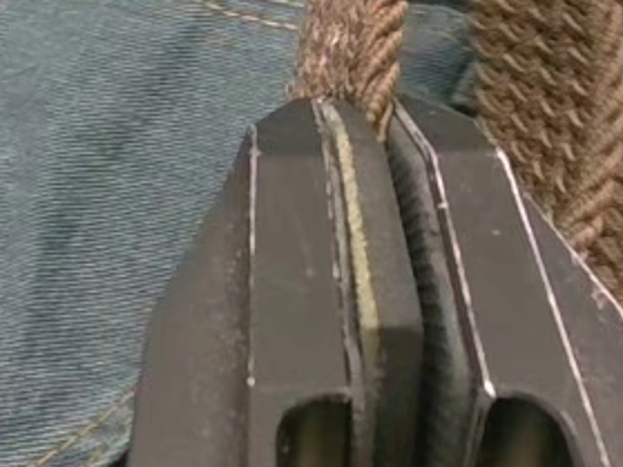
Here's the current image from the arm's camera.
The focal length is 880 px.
Looking at this photo, what's the depth of pixel (144, 199)? Measure in centimetres. Reply in plain English.
18.3 cm from the camera.

am i right that pixel (432, 262) is further from camera than pixel (77, 347)
No.

From pixel (615, 86), how far is pixel (144, 199)? Measure in centimetres. Reply in plain English.
They're about 10.9 cm apart.

